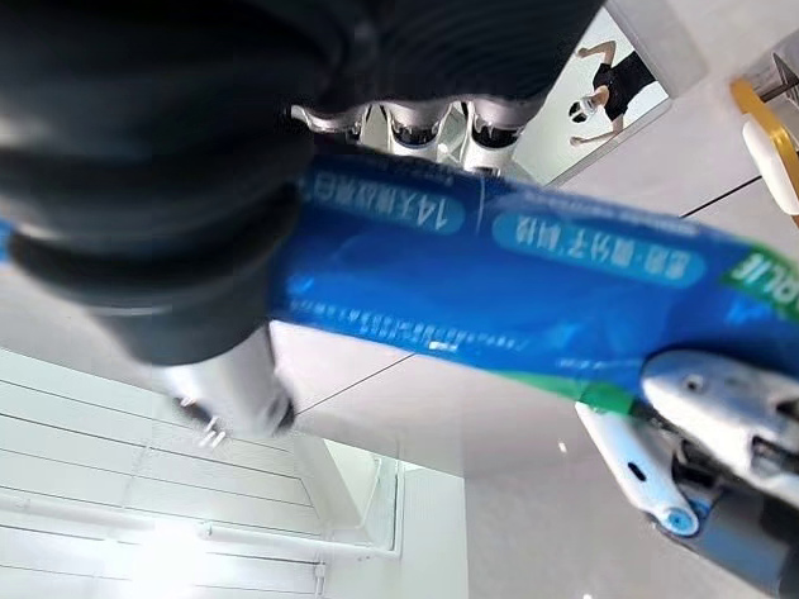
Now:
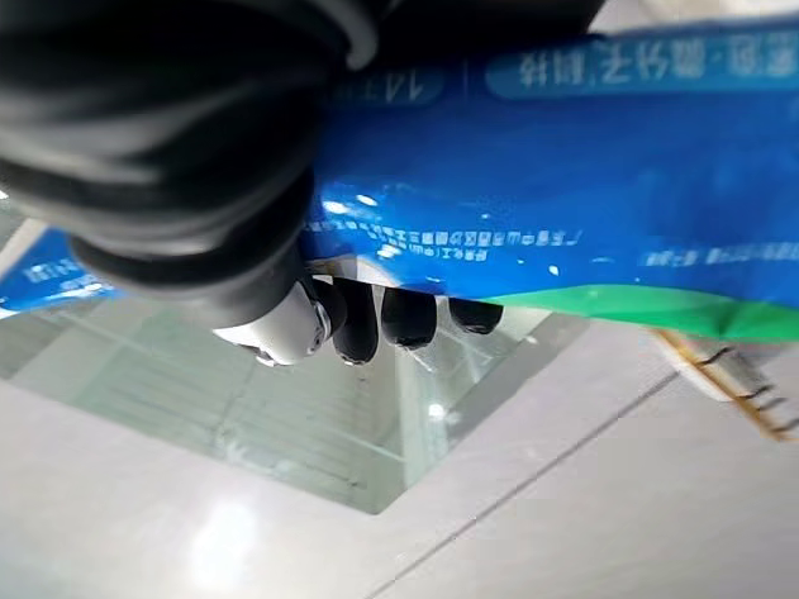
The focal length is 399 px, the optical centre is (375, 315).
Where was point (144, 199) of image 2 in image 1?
on the gripper
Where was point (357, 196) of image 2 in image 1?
moved
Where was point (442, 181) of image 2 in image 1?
moved
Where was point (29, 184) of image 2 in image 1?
on the gripper
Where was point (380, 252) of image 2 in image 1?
moved
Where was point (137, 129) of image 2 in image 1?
moved
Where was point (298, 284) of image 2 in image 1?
on the gripper
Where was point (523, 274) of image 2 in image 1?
moved
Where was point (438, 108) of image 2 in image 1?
moved
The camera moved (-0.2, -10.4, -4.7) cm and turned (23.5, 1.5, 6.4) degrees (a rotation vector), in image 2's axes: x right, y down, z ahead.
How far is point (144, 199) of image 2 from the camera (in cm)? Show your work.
In image 1: it moves with the camera, so can't triangulate
Depth by eye ≈ 5.6 cm
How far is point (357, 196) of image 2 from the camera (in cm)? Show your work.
In image 1: it moved, so can't triangulate
Depth by eye ≈ 8.8 cm
